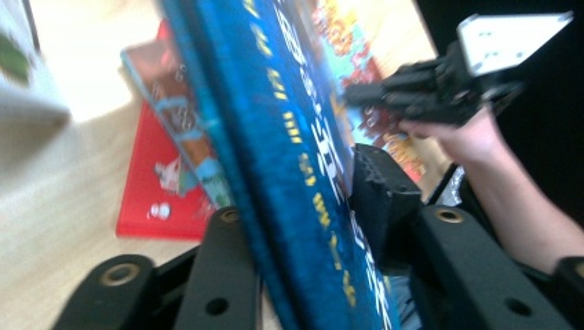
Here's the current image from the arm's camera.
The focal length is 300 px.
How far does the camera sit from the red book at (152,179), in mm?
218 millimeters.
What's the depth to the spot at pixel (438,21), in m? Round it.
0.51 meters.
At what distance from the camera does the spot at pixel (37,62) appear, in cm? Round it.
19 centimeters.
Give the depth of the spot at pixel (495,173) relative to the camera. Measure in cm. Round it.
34 centimeters.
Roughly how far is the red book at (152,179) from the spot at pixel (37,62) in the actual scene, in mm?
101 millimeters.
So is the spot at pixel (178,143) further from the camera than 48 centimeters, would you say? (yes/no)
No.
